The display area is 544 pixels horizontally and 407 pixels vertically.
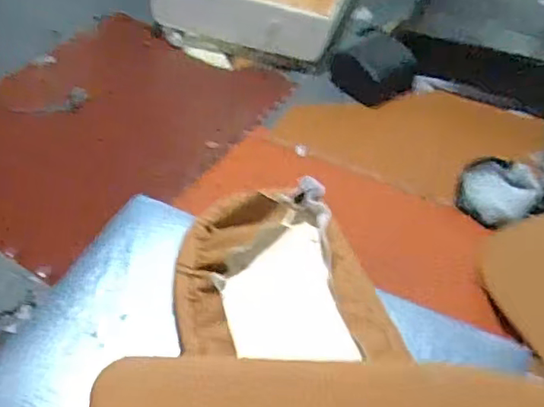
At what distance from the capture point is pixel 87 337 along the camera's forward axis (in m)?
0.646

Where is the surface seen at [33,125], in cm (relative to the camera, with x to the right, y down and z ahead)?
(-63.4, -20.8, 144.4)

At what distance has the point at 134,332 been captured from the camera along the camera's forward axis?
2.148ft

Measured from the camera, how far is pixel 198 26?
1.704 meters

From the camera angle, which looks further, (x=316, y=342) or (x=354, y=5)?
(x=354, y=5)

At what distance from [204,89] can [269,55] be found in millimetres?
227

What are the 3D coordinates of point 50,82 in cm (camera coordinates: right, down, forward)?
(-61.7, -33.8, 151.9)

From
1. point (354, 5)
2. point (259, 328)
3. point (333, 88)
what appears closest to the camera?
point (259, 328)

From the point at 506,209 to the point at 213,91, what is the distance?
807 mm

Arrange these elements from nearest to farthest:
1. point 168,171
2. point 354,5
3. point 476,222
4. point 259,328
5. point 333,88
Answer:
point 259,328 < point 476,222 < point 168,171 < point 333,88 < point 354,5

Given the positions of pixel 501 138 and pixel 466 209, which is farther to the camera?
pixel 501 138

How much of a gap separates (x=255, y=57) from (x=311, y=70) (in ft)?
0.549

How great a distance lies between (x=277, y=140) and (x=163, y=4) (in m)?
0.625

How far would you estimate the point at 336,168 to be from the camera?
137.9 cm

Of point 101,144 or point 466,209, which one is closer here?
point 466,209

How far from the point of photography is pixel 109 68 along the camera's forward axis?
5.215 feet

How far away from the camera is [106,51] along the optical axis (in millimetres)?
1615

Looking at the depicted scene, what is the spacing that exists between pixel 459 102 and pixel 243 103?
0.570 m

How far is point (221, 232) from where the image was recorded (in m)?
0.753

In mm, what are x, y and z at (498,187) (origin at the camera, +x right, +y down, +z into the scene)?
(479, -35, 1302)

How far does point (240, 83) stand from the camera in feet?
5.267

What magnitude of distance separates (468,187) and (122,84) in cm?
94.2

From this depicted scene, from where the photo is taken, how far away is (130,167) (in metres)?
1.549
